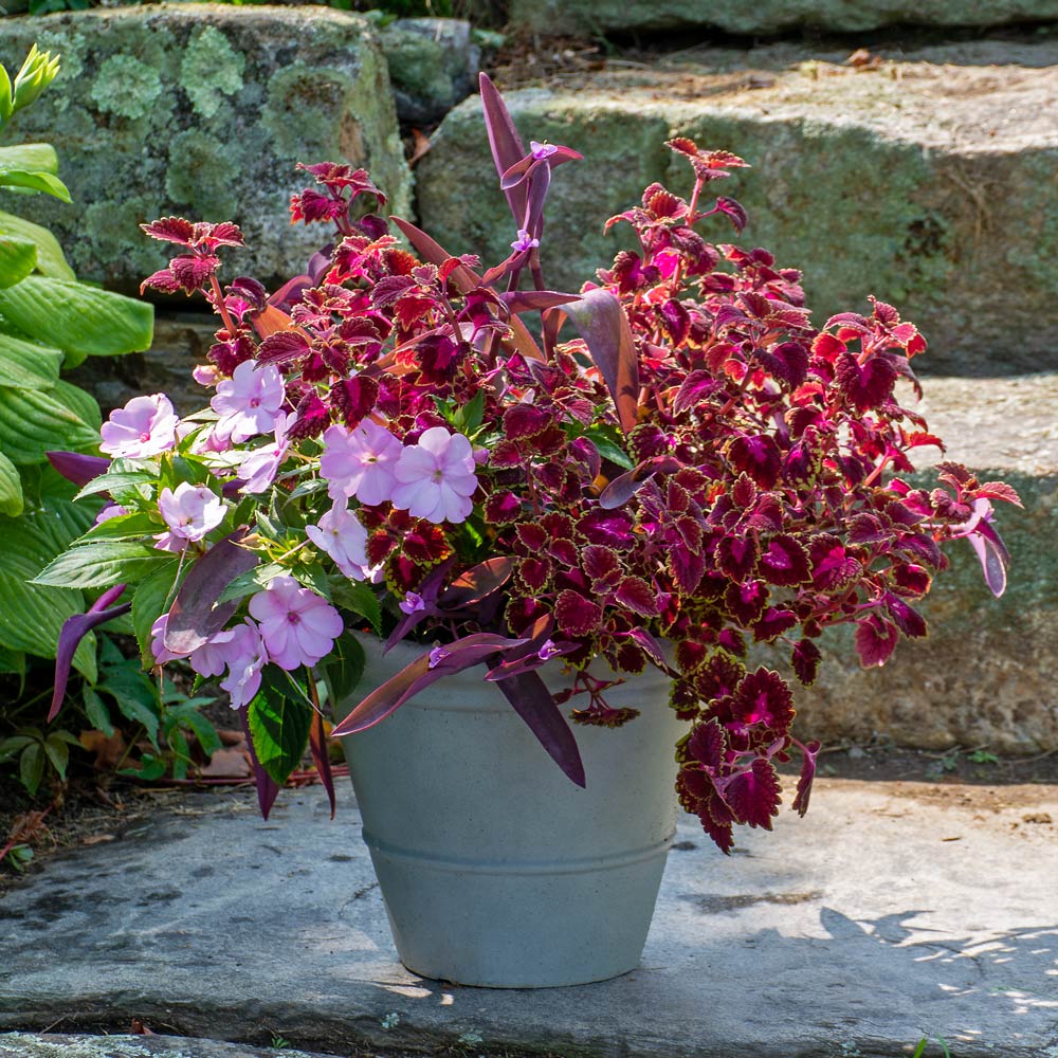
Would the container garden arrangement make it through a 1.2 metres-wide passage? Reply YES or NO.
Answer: YES
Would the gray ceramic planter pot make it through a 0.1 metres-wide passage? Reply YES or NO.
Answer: NO
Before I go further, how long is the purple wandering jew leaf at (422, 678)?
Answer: 0.16 metres
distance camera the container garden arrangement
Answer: 1.54 metres
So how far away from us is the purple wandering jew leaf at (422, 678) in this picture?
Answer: 1.50 metres
